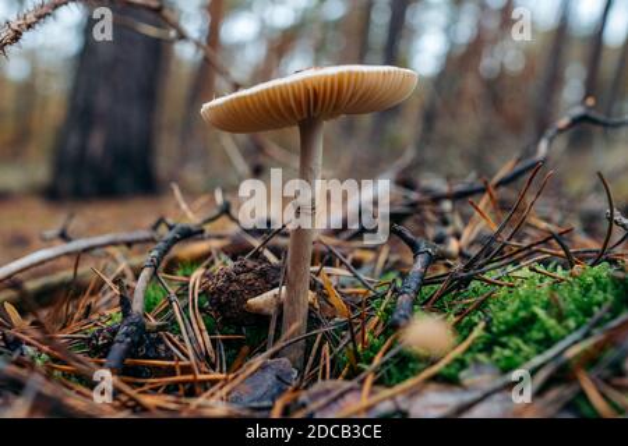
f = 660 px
Prompt: The surface at 440,344 is how far from the mushroom stem located at 302,241? Round it.
Response: 6 cm.

Prompt: Let me know the depth of the surface at 440,344. Round it.
Response: 18 cm.

Prompt: From where the camera stands, is the surface at 504,353 or the mushroom stem closer?
Response: The surface at 504,353.

